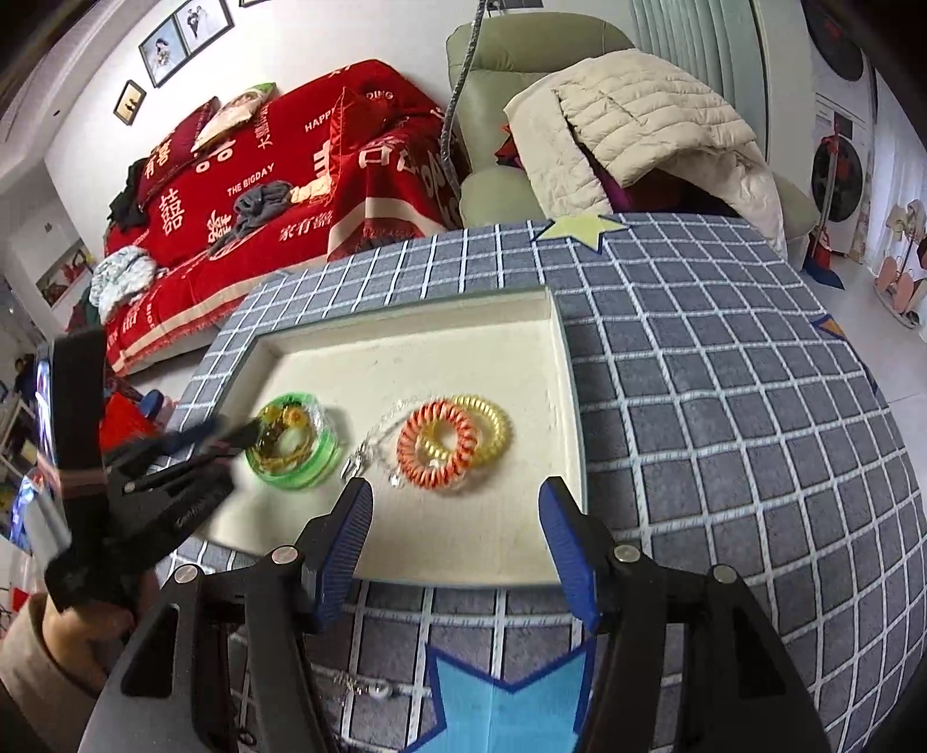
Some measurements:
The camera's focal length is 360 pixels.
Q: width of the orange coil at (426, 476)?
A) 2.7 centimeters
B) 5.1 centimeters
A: B
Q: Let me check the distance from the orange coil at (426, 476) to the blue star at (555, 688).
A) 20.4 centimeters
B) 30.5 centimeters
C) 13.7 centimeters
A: C
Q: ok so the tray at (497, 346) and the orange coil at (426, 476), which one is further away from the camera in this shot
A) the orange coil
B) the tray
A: B
